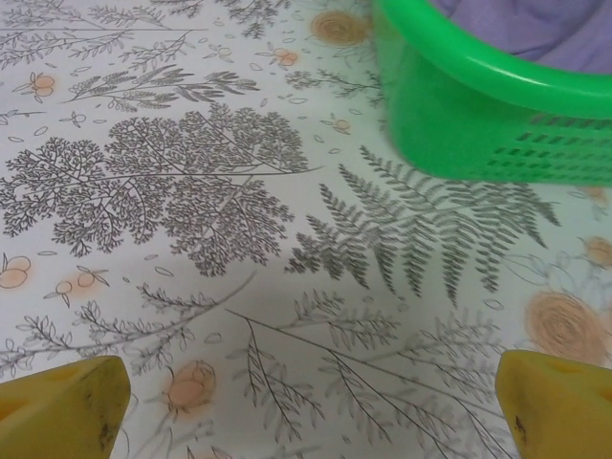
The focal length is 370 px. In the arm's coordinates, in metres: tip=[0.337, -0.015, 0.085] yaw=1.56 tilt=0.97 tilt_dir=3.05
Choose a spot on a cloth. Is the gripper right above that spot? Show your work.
Cloth: pixel (561, 33)
Where the gripper would land: (294, 400)
Gap right in the image: about 0.154 m
Gap up in the image: about 0.190 m
Image right, in the arm's axes = (cos(yaw), sin(yaw)) = (cos(1.56), sin(1.56)) = (0.011, 1.000)
Image up, in the arm's axes = (-sin(yaw), cos(yaw)) = (-1.000, 0.011)
Move = gap right * image right + gap up * image up = 0.154 * (0.011, 1.000) + 0.190 * (-1.000, 0.011) = (-0.188, 0.156) m
Target = tip + move = (0.337, -0.015) + (-0.188, 0.156) = (0.149, 0.141) m
Length of the move = sqrt((-0.188)^2 + 0.156^2) = 0.244 m
Lined up (within 0.02 m)? 0.244 >= 0.02, so no
